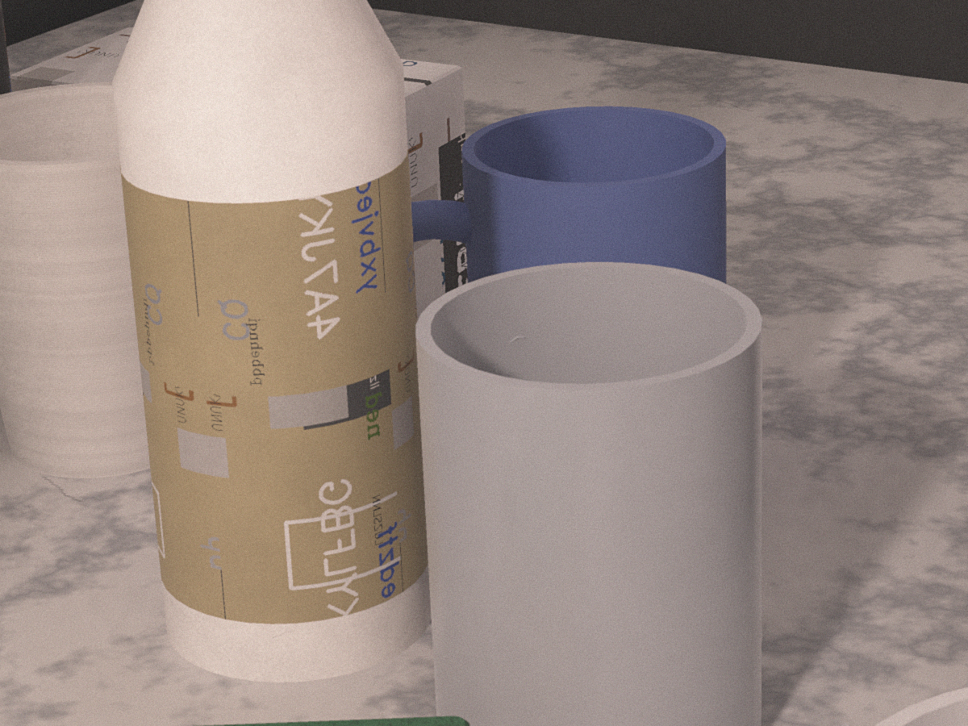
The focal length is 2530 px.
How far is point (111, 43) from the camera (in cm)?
81.5
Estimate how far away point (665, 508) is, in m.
0.496
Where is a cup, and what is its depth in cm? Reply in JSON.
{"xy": [67, 287], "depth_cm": 65.4}
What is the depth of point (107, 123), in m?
0.705
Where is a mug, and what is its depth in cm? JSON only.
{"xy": [594, 497], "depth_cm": 49.2}
